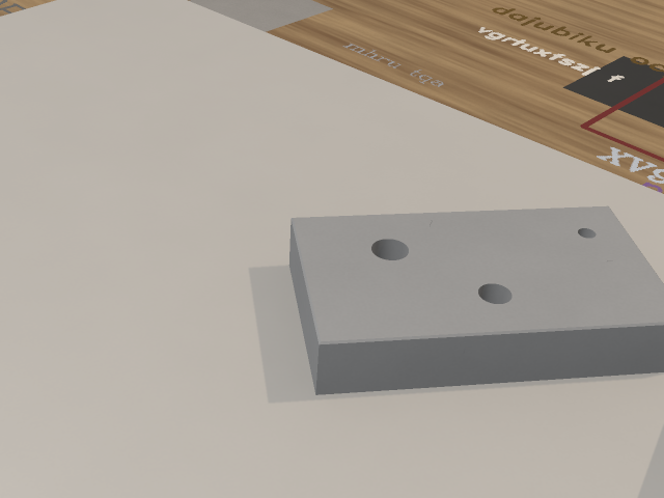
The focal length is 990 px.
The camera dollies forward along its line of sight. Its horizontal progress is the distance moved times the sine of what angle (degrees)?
55 deg
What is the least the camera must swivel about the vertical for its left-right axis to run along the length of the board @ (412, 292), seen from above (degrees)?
9 deg
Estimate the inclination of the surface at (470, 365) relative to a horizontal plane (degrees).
90 deg
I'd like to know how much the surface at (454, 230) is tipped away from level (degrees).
0 deg
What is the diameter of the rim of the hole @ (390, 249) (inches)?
0.4 inches
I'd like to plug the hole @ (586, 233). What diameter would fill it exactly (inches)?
0.2 inches
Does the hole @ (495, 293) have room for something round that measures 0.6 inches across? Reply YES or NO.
NO
